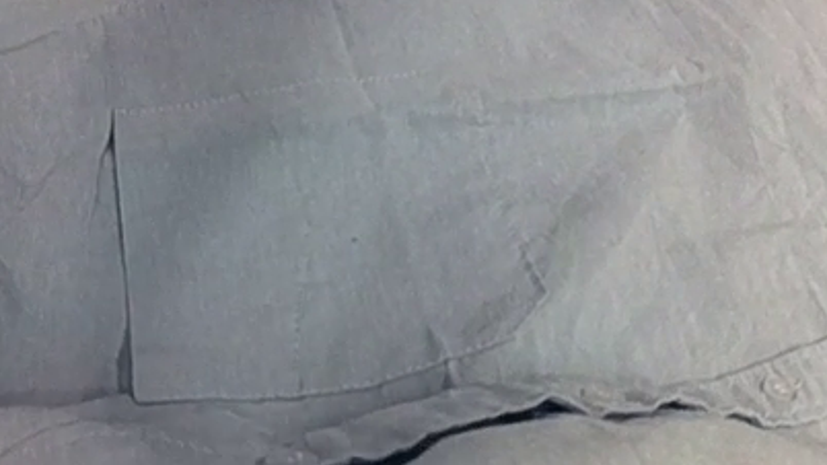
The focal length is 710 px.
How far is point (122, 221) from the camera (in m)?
0.204
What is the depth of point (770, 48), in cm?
30.3
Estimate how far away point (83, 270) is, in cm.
19.6
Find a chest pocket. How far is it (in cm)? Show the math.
Location: (317, 254)
Edges: (125, 258), (513, 229)
Apparent span = sqrt((513 - 125)**2 + (258 - 229)**2) = 389 px
Actual span ~ 12.4 cm
Distance = focal length * actual span / apparent span = 710 * 12.4 / 389 = 22.6 cm
